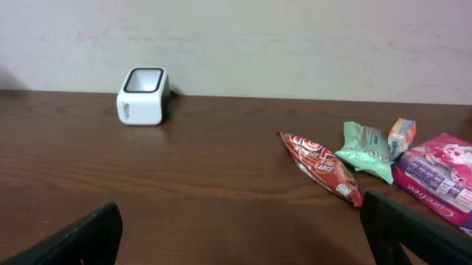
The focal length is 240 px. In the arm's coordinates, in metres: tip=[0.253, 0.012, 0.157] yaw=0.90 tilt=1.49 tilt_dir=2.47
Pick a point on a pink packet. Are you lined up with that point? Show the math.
Pink packet: at (442, 180)
Spot straight below the gripper: below the image
Error right in the image: about 0.256 m
Error up in the image: about 0.161 m
Image right, in the arm's axes = (cos(yaw), sin(yaw)) = (cos(0.90), sin(0.90)) = (0.622, 0.783)
Image up, in the arm's axes = (-sin(yaw), cos(yaw)) = (-0.783, 0.622)
Move = error right * image right + error up * image up = 0.256 * (0.622, 0.783) + 0.161 * (-0.783, 0.622) = (0.033, 0.301) m
Goal = tip + move = (0.253, 0.012) + (0.033, 0.301) = (0.286, 0.313) m
Distance to move = sqrt(0.033^2 + 0.301^2) = 0.303 m
Lined up (within 0.02 m)? 0.303 >= 0.02, so no
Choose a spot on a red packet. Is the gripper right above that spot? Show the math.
Red packet: at (320, 168)
Spot straight below the gripper: below the image
Error right in the image: about 0.124 m
Error up in the image: about 0.209 m
Image right, in the arm's axes = (cos(yaw), sin(yaw)) = (cos(0.90), sin(0.90)) = (0.622, 0.783)
Image up, in the arm's axes = (-sin(yaw), cos(yaw)) = (-0.783, 0.622)
Move = error right * image right + error up * image up = 0.124 * (0.622, 0.783) + 0.209 * (-0.783, 0.622) = (-0.087, 0.227) m
Goal = tip + move = (0.253, 0.012) + (-0.087, 0.227) = (0.166, 0.239) m
Distance to move = sqrt((-0.087)^2 + 0.227^2) = 0.243 m
Lined up (within 0.02 m)? 0.243 >= 0.02, so no
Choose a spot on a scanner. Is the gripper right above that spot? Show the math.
Scanner: at (142, 96)
Spot straight below the gripper: below the image
Error right in the image: about -0.179 m
Error up in the image: about 0.371 m
Image right, in the arm's axes = (cos(yaw), sin(yaw)) = (cos(0.90), sin(0.90)) = (0.622, 0.783)
Image up, in the arm's axes = (-sin(yaw), cos(yaw)) = (-0.783, 0.622)
Move = error right * image right + error up * image up = -0.179 * (0.622, 0.783) + 0.371 * (-0.783, 0.622) = (-0.402, 0.091) m
Goal = tip + move = (0.253, 0.012) + (-0.402, 0.091) = (-0.149, 0.103) m
Distance to move = sqrt((-0.402)^2 + 0.091^2) = 0.412 m
Lined up (within 0.02 m)? 0.412 >= 0.02, so no
